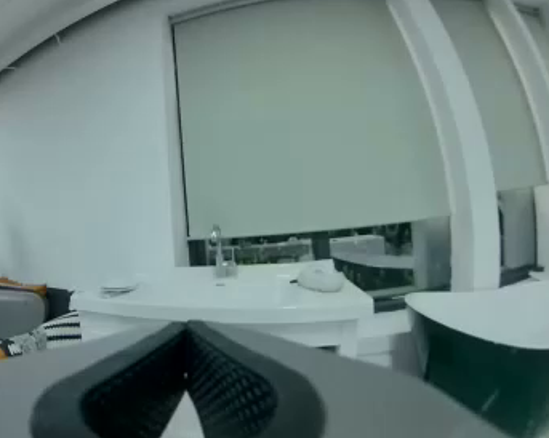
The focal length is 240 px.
How far is pixel <295, 274> from where the picture was taken? Answer in millimetres. A rough figure will do. Format: JSON
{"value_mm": 1114}
What distance is there between pixel <170, 111> and pixel <2, 7>? Answer in millimetres. A rough figure will do. Format: JSON
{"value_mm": 1738}
Guess how far pixel <2, 7> is from the lens. Answer in millimetres. A rough figure will do. Format: JSON
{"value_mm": 608}
Estimate how far pixel <378, 5> lies from pixel <232, 74> in the physical scene. Answer in millimetres. A rough figure will do. Format: JSON
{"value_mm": 1178}
What distance separates pixel <378, 5> from the camera? Answer in millimetres. A rough figure will do. Format: JSON
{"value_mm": 1362}
